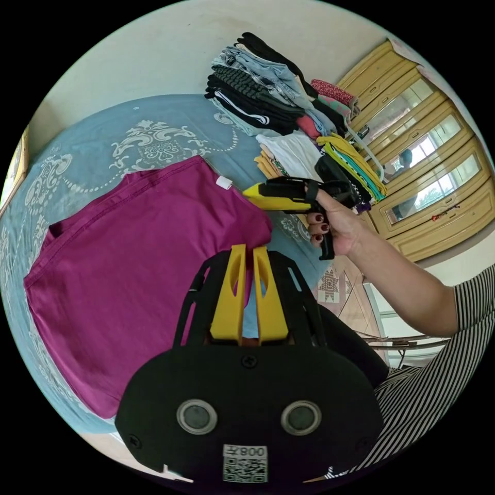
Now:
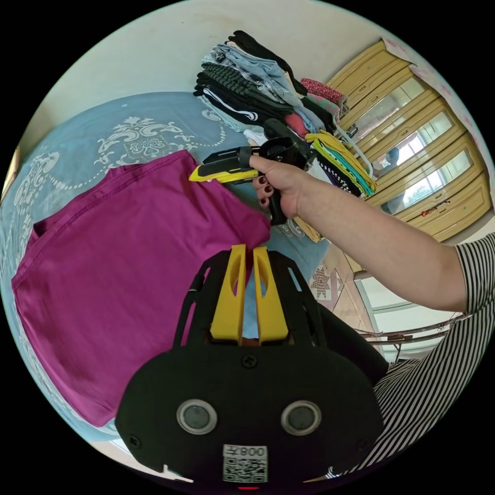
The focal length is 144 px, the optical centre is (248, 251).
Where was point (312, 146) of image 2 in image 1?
[323, 150]
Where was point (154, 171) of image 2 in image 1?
[170, 177]
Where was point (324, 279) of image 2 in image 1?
[333, 282]
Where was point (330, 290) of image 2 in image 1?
[339, 292]
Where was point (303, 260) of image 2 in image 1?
[311, 264]
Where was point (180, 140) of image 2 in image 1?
[193, 145]
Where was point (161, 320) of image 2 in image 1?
[176, 318]
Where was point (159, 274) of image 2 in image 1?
[175, 275]
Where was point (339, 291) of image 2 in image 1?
[347, 294]
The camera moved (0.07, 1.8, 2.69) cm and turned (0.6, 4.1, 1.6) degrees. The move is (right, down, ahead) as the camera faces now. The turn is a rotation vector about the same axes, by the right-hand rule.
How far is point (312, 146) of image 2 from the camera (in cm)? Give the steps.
Same point in image 1: (323, 150)
Lens distortion: too large to triangulate
Depth ≈ 74.9 cm
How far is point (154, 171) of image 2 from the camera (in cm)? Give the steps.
Same point in image 1: (170, 177)
Lens distortion: too large to triangulate
Depth ≈ 35.0 cm
